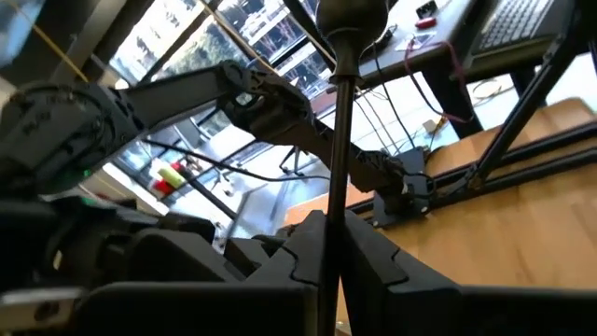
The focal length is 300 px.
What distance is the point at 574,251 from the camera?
15.86 inches

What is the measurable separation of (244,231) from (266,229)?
36.6 centimetres

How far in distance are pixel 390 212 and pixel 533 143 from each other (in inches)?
11.28

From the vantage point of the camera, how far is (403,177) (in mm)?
656

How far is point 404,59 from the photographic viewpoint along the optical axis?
2.740 ft

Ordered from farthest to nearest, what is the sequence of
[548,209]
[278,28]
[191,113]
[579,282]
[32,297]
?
[278,28]
[548,209]
[579,282]
[191,113]
[32,297]

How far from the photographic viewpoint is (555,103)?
57.8 centimetres

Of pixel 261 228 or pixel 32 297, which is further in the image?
pixel 261 228

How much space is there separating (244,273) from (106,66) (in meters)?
4.18

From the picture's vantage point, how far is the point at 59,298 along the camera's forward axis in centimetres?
11.3

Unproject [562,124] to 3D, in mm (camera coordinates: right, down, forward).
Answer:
(463, -82, 528)

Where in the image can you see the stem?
(338, 140)

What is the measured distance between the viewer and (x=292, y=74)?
3.56 m

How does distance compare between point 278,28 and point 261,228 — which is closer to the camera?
point 261,228

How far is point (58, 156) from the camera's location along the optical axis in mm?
182

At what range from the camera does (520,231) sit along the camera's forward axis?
46.7cm

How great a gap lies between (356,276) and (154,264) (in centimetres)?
8.6

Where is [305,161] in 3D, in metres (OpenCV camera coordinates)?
(0.045, -0.110, 3.332)
